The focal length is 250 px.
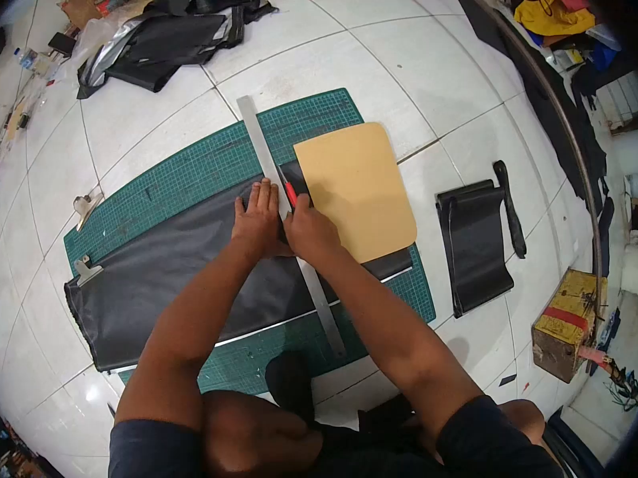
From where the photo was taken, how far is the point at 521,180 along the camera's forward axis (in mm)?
549

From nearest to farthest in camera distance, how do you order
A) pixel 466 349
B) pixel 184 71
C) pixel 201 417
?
pixel 201 417, pixel 184 71, pixel 466 349

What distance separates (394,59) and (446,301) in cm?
65.2

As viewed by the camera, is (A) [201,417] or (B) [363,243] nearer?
(A) [201,417]

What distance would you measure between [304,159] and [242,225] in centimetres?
18.5

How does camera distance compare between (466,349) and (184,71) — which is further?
(466,349)

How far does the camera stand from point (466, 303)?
522 millimetres

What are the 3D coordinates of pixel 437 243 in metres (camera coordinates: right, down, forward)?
(0.282, 0.009, 0.533)

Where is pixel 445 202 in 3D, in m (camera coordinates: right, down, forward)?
(0.298, -0.087, 0.515)

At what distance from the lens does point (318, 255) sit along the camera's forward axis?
0.369 metres

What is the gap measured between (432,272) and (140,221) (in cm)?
69.6

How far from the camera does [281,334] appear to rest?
49.9cm

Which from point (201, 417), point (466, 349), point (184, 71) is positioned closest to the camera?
point (201, 417)

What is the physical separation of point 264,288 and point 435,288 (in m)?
0.400

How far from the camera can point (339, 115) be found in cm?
49.9

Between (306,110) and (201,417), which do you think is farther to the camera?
(306,110)

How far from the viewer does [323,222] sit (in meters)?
0.391

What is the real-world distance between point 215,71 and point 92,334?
80.2 centimetres

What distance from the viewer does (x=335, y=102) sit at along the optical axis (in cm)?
49.9

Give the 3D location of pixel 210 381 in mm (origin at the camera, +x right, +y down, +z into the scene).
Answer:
(-262, 352, 485)

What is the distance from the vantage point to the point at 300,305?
0.497 metres

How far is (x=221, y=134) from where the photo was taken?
1.555 feet

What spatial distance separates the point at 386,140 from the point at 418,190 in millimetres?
136
